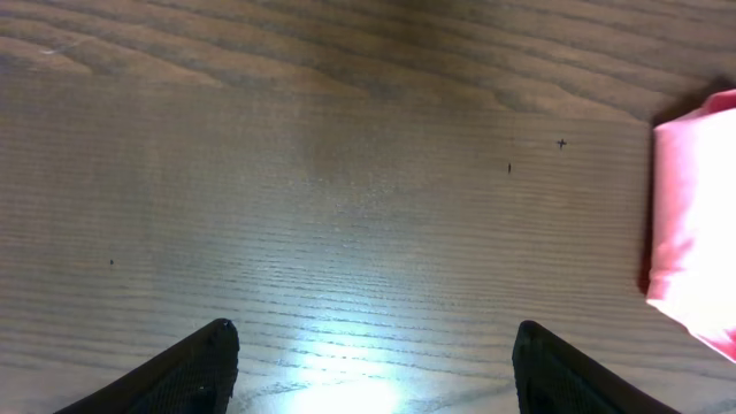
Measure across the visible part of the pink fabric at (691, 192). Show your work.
Actual size ≈ 14.9 cm
Edges: (691, 113), (691, 334)
Size in pixels = 334 - 113 = 221 px
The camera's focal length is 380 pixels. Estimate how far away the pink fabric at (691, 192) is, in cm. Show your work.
Distance from the camera = focal length * actual size / size in pixels = 380 * 14.9 / 221 = 25.6 cm
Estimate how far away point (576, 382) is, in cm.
6.7
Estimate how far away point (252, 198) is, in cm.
22.7
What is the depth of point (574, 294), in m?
0.25
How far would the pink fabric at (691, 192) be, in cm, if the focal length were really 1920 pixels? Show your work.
Distance from the camera = focal length * actual size / size in pixels = 1920 * 14.9 / 221 = 129.4 cm
